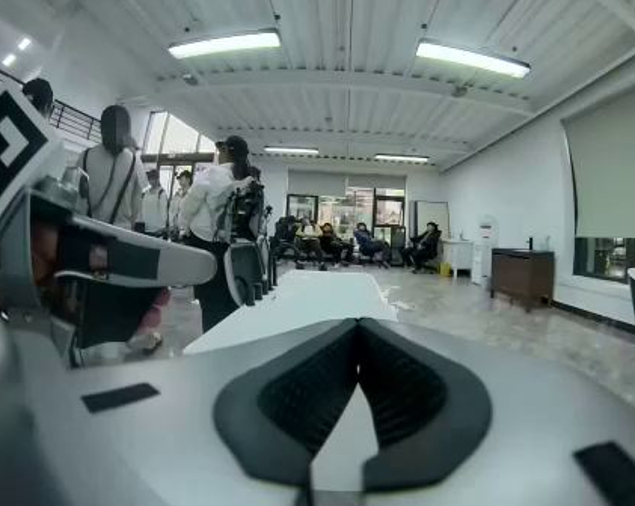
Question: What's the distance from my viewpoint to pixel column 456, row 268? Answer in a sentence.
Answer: From the viewpoint of this photo, pixel column 456, row 268 is 14.2 feet away.

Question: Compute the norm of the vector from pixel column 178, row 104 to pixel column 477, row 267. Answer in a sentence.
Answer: The segment joining pixel column 178, row 104 and pixel column 477, row 267 has a length of 20.1 feet.

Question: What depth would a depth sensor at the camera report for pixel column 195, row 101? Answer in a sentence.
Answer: The distance from the camera to pixel column 195, row 101 is 10.5 feet.

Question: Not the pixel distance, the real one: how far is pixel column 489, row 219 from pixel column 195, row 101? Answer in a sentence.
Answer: Pixel column 489, row 219 and pixel column 195, row 101 sit about 18.7 feet from each other.

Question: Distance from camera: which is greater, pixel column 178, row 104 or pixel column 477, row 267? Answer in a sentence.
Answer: Depth comparison of pixel column 178, row 104 and pixel column 477, row 267: the farther is pixel column 477, row 267.

